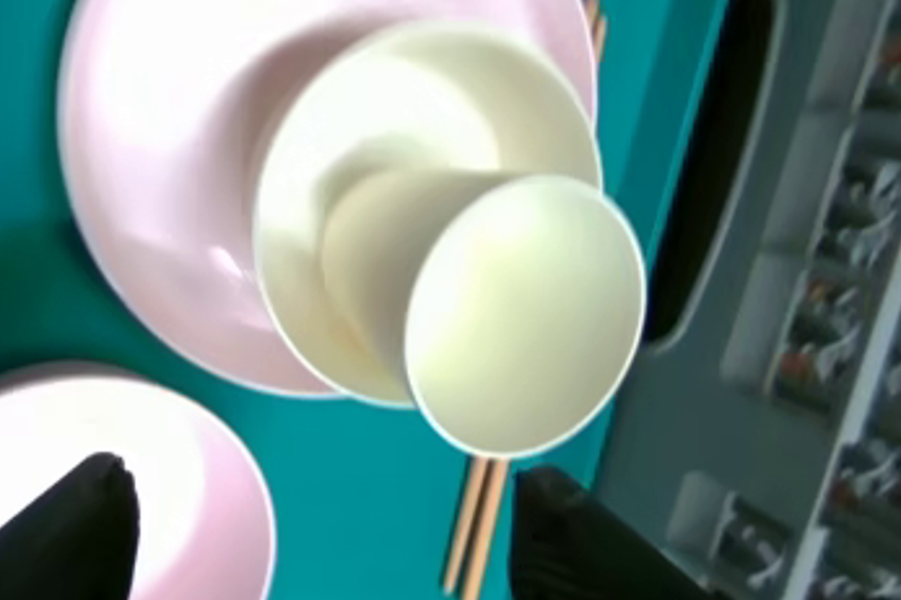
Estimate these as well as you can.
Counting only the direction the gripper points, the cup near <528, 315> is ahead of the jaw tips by 6 inches.
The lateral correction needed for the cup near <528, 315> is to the right.
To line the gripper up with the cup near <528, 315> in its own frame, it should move 2 inches right and 3 inches down.
